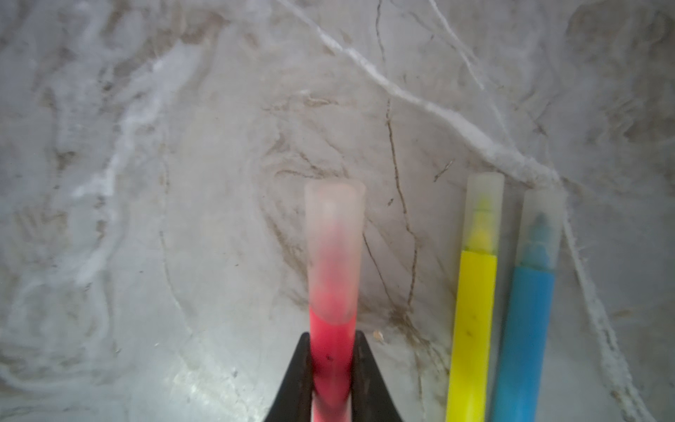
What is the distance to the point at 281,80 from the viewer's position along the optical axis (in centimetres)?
13.3

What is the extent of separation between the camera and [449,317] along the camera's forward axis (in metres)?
0.118

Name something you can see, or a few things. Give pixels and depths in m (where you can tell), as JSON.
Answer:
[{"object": "neon pink pen", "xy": [332, 328]}, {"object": "blue pen", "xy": [527, 321], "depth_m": 0.104}, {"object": "yellow pen", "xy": [473, 310], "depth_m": 0.106}, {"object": "translucent cap", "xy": [333, 238]}]

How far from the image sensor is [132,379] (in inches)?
5.05

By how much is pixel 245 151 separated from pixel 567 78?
0.572 feet

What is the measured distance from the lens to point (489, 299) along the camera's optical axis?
4.15 inches

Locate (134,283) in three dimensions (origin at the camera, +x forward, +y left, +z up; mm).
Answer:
(131, 110, -39)

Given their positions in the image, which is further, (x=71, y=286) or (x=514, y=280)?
(x=71, y=286)

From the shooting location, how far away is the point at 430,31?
5.10 inches

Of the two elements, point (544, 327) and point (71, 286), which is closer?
point (544, 327)

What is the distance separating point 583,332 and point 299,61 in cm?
19.5

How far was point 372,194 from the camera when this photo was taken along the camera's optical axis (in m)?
0.125

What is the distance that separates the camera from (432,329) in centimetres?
11.8

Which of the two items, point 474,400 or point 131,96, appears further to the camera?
point 131,96

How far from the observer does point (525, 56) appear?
0.125m

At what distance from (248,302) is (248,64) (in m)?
0.124

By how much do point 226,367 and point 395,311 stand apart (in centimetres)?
9.3

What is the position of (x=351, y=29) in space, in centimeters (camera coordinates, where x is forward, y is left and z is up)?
(13.2, -1.1, 9.4)
